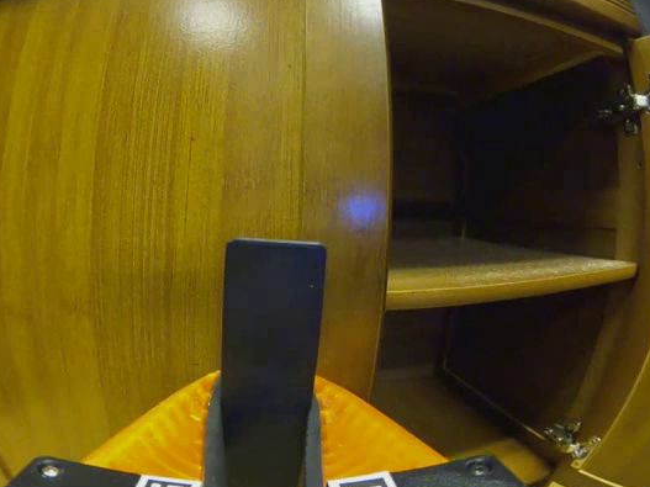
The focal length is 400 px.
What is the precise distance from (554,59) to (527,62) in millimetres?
33

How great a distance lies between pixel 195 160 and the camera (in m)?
0.14

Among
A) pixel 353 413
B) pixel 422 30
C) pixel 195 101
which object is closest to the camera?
pixel 353 413

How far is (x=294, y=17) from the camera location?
12.5 centimetres

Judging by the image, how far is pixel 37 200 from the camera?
0.462 ft

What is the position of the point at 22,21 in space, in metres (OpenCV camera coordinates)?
(-0.152, -0.124, 0.125)

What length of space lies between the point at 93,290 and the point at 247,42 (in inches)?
5.24

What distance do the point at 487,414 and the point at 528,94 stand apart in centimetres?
46.5

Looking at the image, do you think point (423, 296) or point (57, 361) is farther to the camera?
point (423, 296)

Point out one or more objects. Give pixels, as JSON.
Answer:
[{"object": "shelf", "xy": [508, 278]}]

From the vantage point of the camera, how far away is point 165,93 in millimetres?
133

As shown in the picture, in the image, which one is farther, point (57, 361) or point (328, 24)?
point (57, 361)

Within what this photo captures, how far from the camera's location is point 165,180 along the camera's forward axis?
13.9 centimetres

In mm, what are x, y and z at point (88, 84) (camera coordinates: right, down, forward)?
(-100, -75, 132)

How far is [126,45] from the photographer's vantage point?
0.421 feet

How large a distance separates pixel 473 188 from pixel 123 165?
0.51 metres

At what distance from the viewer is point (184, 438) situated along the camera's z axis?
9.4 centimetres

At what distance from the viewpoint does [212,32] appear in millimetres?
127
